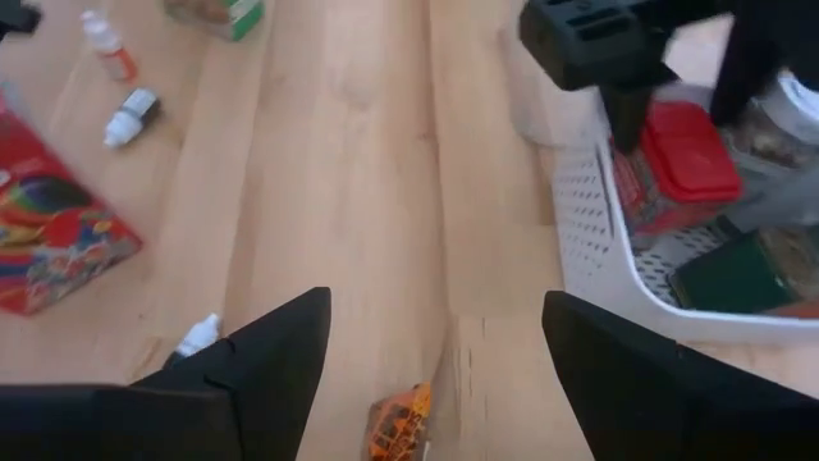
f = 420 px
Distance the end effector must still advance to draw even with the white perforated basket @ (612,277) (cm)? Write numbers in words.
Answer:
Ten centimetres.
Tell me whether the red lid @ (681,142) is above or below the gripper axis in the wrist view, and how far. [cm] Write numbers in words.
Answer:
Up two centimetres.
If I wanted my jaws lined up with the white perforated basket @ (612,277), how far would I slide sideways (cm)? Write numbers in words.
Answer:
Right ten centimetres.
